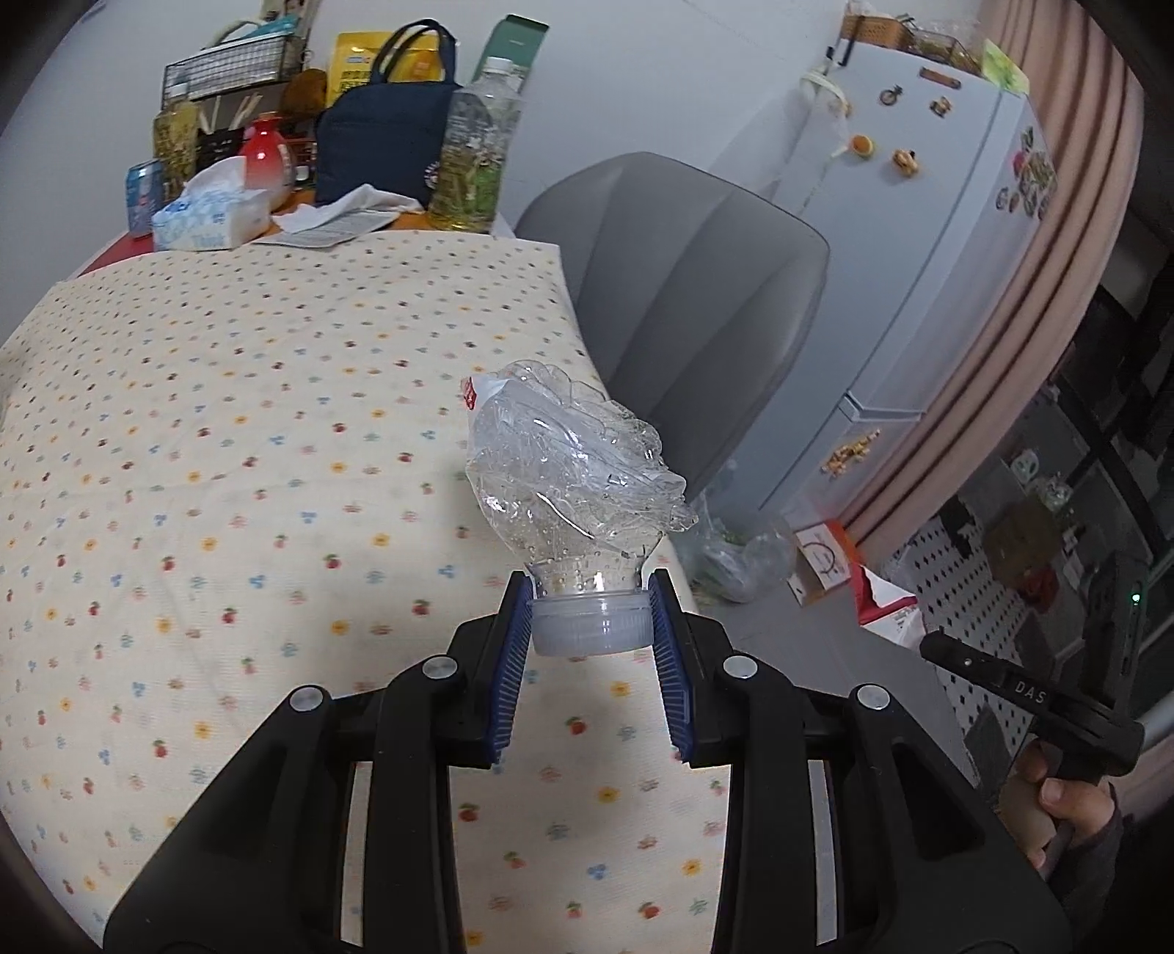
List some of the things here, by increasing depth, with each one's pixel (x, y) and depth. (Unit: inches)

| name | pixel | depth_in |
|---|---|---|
| plastic bottle | [484, 116] | 15.2 |
| dark blue bag | [383, 134] | 16.3 |
| gray chair | [694, 296] | 22.6 |
| clear plastic bag | [726, 566] | 39.5 |

